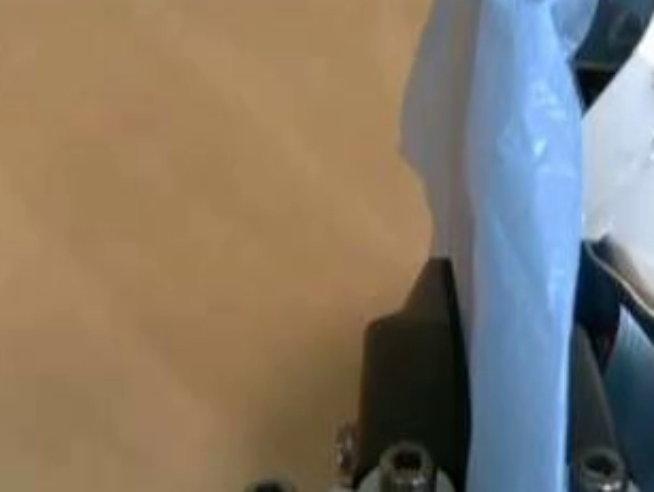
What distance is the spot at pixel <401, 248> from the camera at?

17.6 inches

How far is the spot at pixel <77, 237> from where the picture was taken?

17.7 inches

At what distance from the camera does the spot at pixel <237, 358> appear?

16.6 inches

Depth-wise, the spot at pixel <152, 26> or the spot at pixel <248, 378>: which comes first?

the spot at pixel <248, 378>

